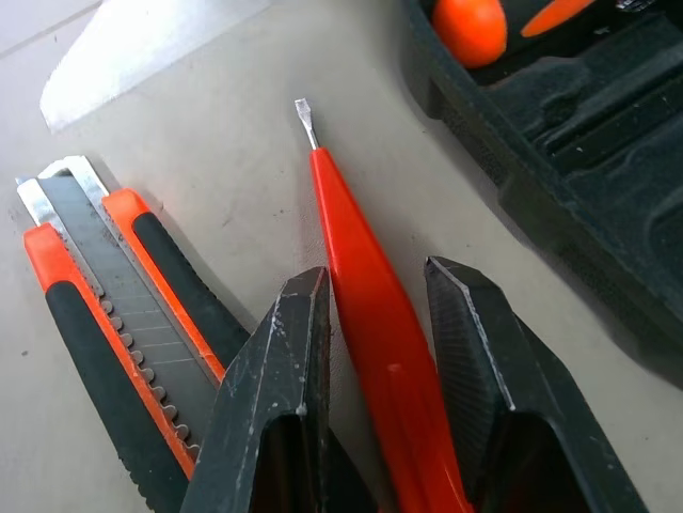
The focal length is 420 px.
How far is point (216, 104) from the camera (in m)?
0.128
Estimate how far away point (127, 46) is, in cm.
13.5
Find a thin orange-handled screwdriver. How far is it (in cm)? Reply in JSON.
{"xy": [395, 366], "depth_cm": 8.7}
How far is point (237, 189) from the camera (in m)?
0.119
